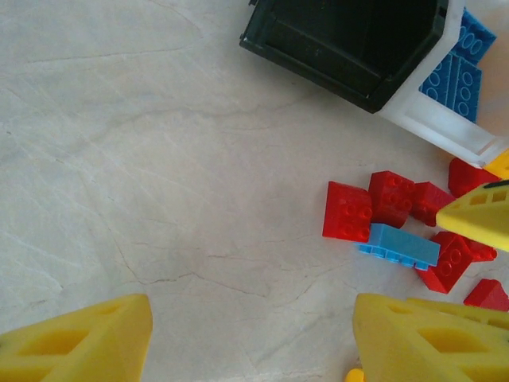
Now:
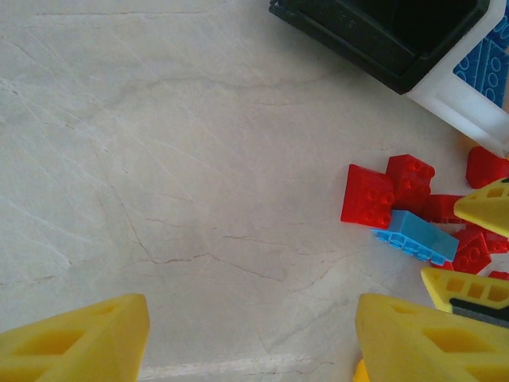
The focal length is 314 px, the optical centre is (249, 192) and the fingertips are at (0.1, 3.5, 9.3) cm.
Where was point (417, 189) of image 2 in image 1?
[398, 203]
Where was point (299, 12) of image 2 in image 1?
[266, 45]
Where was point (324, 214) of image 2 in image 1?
[305, 230]
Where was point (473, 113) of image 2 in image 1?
[444, 127]
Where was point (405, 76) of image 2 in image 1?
[373, 97]
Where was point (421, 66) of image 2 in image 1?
[388, 87]
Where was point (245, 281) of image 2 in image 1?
[230, 298]
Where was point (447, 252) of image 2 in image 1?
[430, 258]
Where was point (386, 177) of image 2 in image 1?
[365, 193]
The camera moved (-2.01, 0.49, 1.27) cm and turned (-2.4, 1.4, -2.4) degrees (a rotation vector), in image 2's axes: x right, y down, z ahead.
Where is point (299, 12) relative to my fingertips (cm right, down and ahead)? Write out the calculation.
Same point in image 1: (266, 45)
Lens distortion: small
With the camera's turn undone = (266, 45) rotated by (2.4, -1.4, 2.4) degrees = (265, 30)
Shift in x = 265 − 299 = -34 px
Pixels from centre = 265 − 249 = 16 px
Depth = (focal length × move right − pixels from centre × move ahead) ÷ shift = (314 × (-2.01) − 16 × 1.27) ÷ (-34) = (-631.14 − 20.32) ÷ (-34) = -651.46 ÷ (-34) = 19.2 cm
Right of the camera ≈ 3.1 cm
Down from the camera ≈ -11.2 cm
From the fingertips = (right, down, depth) − fingertips = (3.1, -11.2, 19.2) − (0.1, 3.5, 9.3) = (3.0, -14.7, 9.9) cm
Is that point where the fingertips would close? no
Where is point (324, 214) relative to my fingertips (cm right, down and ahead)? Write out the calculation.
Same point in image 1: (305, 230)
Lens distortion: small
With the camera's turn undone = (305, 230) rotated by (2.4, -1.4, 2.4) degrees = (296, 219)
Shift in x = 296 − 324 = -28 px
Pixels from centre = 296 − 249 = 47 px
Depth = (focal length × move right − pixels from centre × move ahead) ÷ shift = (314 × (-2.01) − 47 × 1.27) ÷ (-28) = (-631.14 − 59.69) ÷ (-28) = -690.83 ÷ (-28) = 24.7 cm
Right of the camera = (x − centre x) × depth ÷ focal length = (324 − 249) × 24.7 ÷ 314 = 5.9 cm
Down from the camera = (y − centre y) × depth ÷ focal length = (214 − 192) × 24.7 ÷ 314 = 1.7 cm
From the fingertips = (right, down, depth) − fingertips = (5.9, 1.7, 24.7) − (0.1, 3.5, 9.3) = (5.8, -1.8, 15.4) cm
Is that point where the fingertips would close? no
